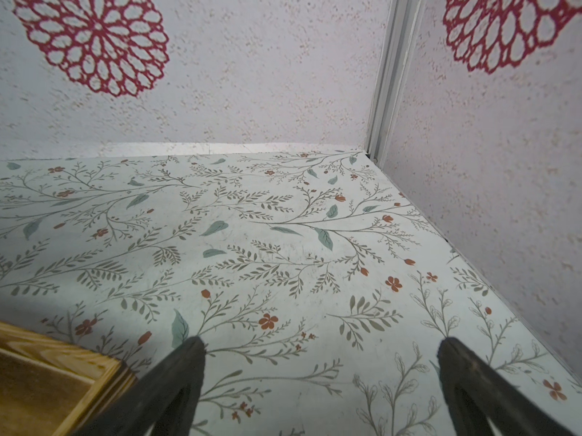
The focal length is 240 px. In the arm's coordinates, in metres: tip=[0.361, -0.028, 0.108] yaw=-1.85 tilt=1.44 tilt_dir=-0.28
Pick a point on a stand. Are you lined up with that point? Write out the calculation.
Stand: at (33, 362)
Going straight down, the gripper lands: below the image
Gap right in the image ≈ -0.187 m
Gap up in the image ≈ 0.029 m
Image right, in the arm's axes = (cos(yaw), sin(yaw)) = (cos(-1.85), sin(-1.85)) = (-0.276, -0.961)
Image up, in the arm's axes = (-sin(yaw), cos(yaw)) = (0.961, -0.276)
Move = gap right × image right + gap up × image up = -0.187 × (-0.276, -0.961) + 0.029 × (0.961, -0.276) = (0.079, 0.172) m
Goal = tip + move = (0.361, -0.028) + (0.079, 0.172) = (0.440, 0.144) m
Length of the move = √(0.079² + 0.172²) = 0.189 m
Lined up (within 0.02 m)? 0.189 ≥ 0.02, so no
